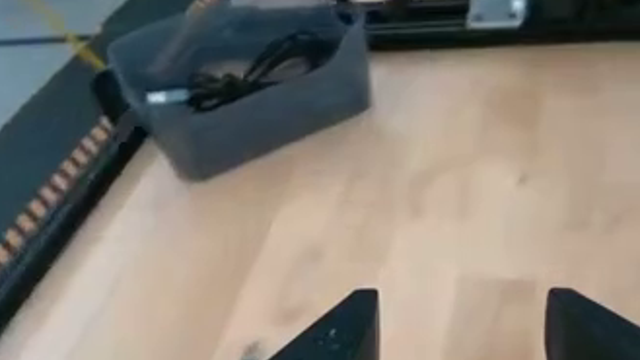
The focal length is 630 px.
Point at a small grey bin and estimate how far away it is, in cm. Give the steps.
Position in the image: (214, 141)
Endpoints: (139, 118), (362, 22)
Size in pixels = √((362 − 139)² + (118 − 22)²) = 243 px
Physical size ≈ 18.6 cm
Distance from the camera = focal length × physical size ÷ size in pixels = 630 × 18.6 ÷ 243 = 48.2 cm
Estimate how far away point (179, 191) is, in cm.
50.7
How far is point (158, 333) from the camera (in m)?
0.40
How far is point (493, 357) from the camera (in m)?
0.35
